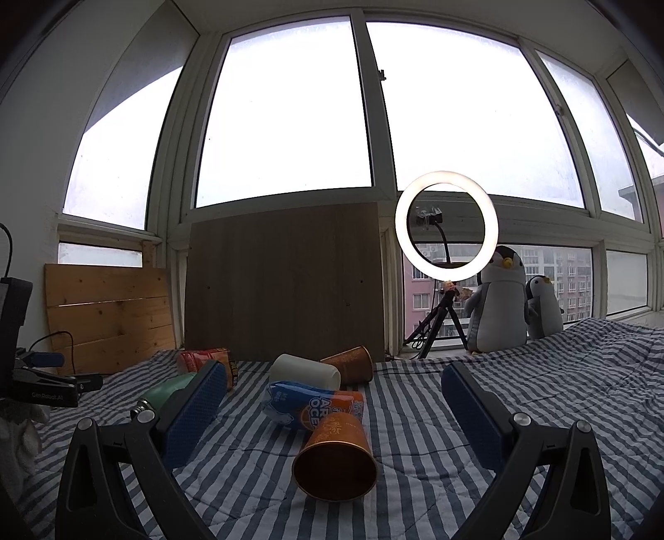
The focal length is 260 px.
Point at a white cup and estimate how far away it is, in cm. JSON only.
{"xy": [286, 368], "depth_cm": 38.1}
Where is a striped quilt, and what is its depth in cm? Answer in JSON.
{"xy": [427, 475], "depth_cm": 19.2}
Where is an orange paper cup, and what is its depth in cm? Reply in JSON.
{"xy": [335, 467], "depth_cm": 19.6}
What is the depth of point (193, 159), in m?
0.720
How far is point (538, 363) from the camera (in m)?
0.404
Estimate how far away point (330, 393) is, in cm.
29.4
